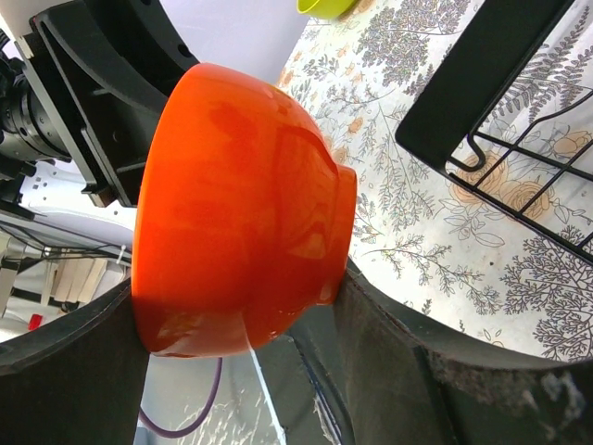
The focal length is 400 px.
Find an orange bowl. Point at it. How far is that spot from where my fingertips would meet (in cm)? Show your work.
Where the fingertips would meet: at (244, 276), depth ≈ 14.9 cm
Orange bowl: at (246, 212), depth ≈ 10.7 cm
Forward = object depth − fingertip depth = 10.7 − 14.9 = -4.2 cm
Right of the fingertips ≈ 0.1 cm
Down from the fingertips ≈ -2.2 cm
Total distance = √(forward² + right² + down²) = √((-4.2)² + 0.1² + (-2.2)²) = 4.7 cm
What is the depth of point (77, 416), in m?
0.078
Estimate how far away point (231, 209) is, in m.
0.106
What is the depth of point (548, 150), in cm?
24.1
